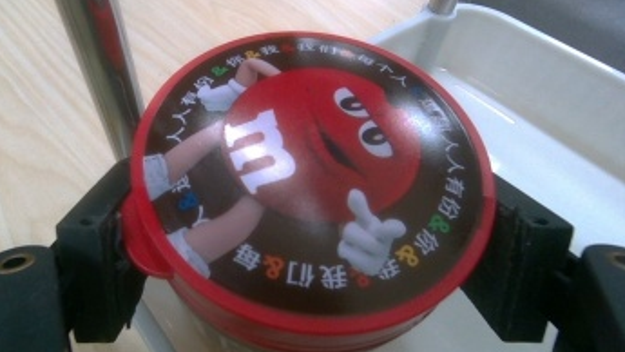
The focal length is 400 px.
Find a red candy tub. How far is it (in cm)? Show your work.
Pixel: (308, 211)
Opposite edges: (132, 166), (492, 224)
Size in the image = sqrt((492 - 132)^2 + (224 - 166)^2) = 365 px
Physical size: about 6.5 cm
Distance = focal length * physical size / size in the image = 400 * 6.5 / 365 = 7.1 cm
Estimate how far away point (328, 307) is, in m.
0.059
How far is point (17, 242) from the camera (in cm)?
18.5
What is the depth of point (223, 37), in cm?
29.1
